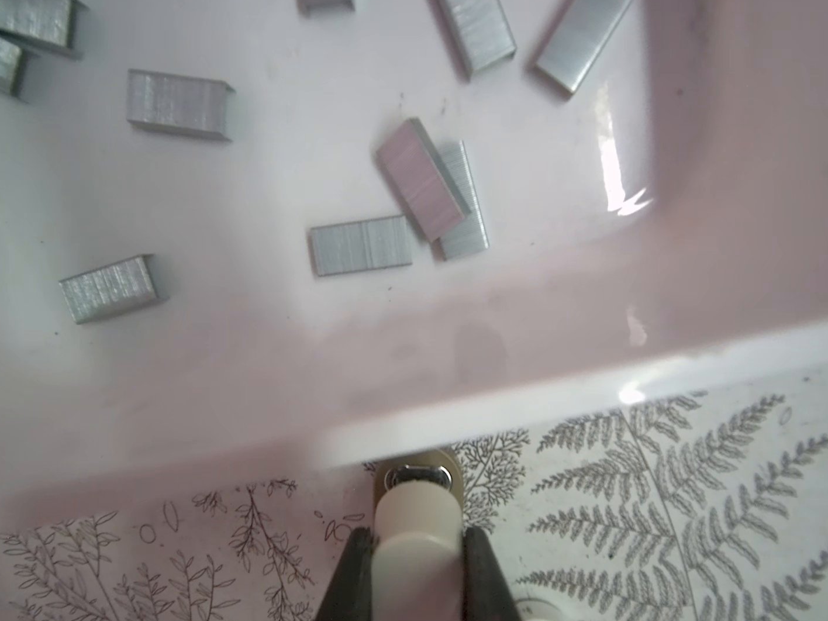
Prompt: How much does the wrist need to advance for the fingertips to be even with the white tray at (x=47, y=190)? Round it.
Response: ~6cm.

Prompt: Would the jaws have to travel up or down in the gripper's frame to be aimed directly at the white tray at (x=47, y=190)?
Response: Up.

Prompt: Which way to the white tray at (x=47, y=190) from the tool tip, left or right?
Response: Left.

